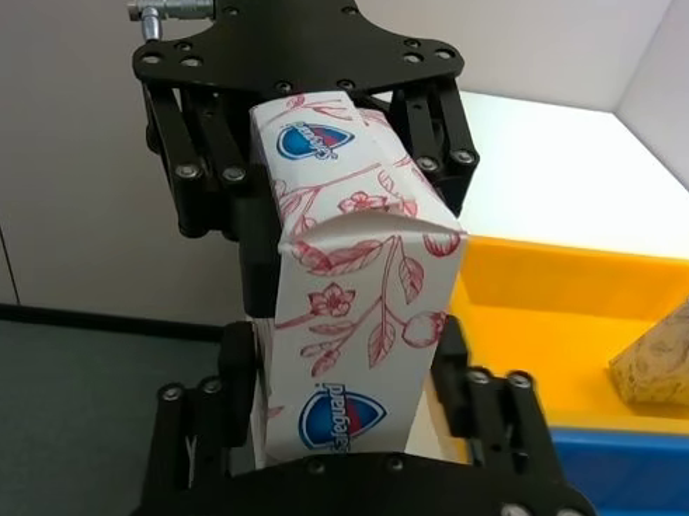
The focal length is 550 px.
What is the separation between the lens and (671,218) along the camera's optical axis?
0.65 meters

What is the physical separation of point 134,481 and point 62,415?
0.702 feet

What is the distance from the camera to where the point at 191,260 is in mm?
1102

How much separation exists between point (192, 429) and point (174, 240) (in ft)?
3.20

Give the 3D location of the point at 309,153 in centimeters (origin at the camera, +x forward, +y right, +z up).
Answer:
(12.7, -0.8, 2.4)

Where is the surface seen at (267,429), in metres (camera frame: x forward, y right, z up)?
(0.137, -0.019, -0.043)

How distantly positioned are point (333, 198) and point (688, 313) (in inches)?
13.32

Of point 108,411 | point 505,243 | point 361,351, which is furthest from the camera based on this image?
point 108,411

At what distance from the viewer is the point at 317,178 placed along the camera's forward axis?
11.9cm

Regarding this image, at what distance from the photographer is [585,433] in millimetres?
311

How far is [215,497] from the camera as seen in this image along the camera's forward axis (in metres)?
0.11

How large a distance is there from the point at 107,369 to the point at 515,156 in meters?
0.92

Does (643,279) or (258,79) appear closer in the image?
(258,79)

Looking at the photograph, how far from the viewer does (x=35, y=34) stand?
2.661 ft

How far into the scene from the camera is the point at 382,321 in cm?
10.7

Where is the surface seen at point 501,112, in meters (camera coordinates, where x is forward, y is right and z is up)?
(0.838, 0.234, 0.217)

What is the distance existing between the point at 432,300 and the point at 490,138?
698 millimetres

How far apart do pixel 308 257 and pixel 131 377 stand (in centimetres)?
116.0

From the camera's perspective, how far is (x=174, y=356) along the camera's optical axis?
3.963ft

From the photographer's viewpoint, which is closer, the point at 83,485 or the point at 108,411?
the point at 83,485

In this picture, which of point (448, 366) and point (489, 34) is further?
point (489, 34)

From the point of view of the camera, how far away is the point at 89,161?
3.128ft

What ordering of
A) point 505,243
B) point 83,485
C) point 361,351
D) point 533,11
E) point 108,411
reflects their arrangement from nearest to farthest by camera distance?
point 361,351, point 505,243, point 533,11, point 83,485, point 108,411
